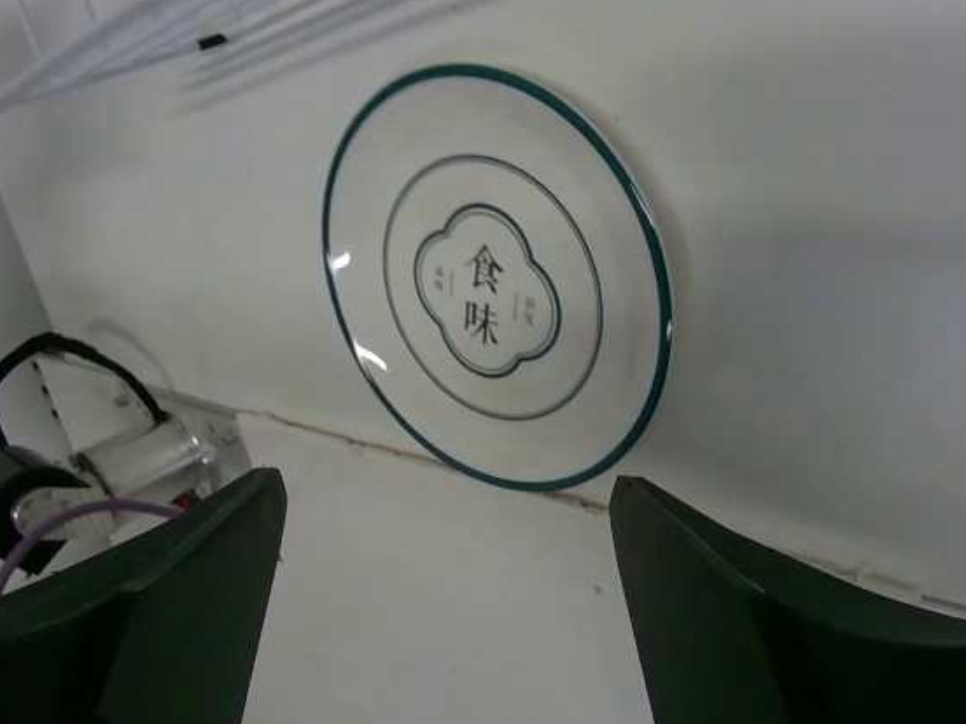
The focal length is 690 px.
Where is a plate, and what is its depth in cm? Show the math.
Location: (496, 256)
Edges: (399, 79), (596, 474)
Apparent span = √((596 - 399)² + (474 - 79)²) = 441 px
True span ≈ 18.4 cm
Distance = focal length · true span / apparent span = 690 · 18.4 / 441 = 28.8 cm
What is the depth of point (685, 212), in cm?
22.8
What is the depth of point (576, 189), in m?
0.250
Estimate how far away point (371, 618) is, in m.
0.470
